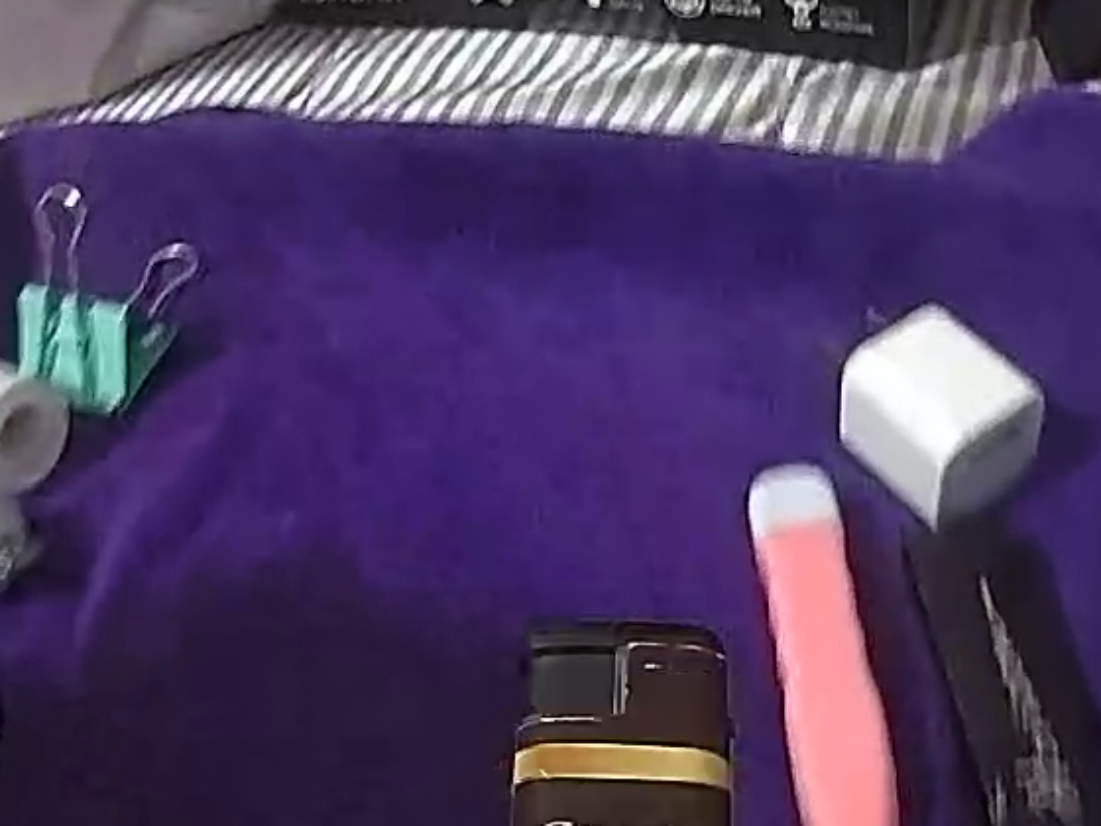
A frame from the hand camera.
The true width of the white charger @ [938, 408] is 4 centimeters.
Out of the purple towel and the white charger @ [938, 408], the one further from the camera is the purple towel.
